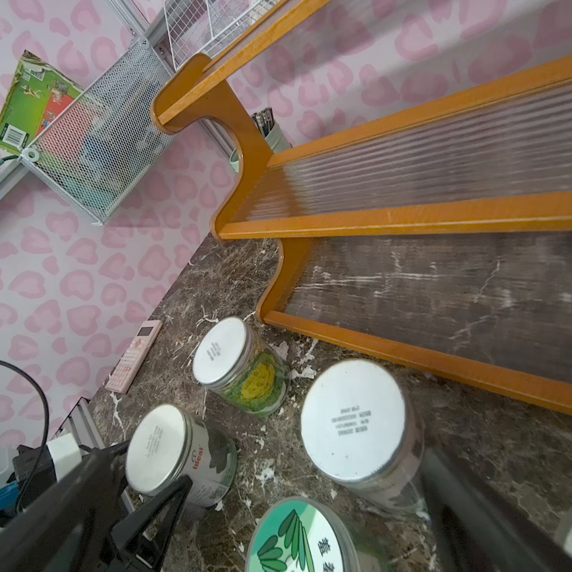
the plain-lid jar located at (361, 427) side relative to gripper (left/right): right
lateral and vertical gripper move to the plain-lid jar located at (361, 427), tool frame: 6.9cm to the right; 10.0cm down
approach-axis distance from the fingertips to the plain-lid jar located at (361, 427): 10.3cm
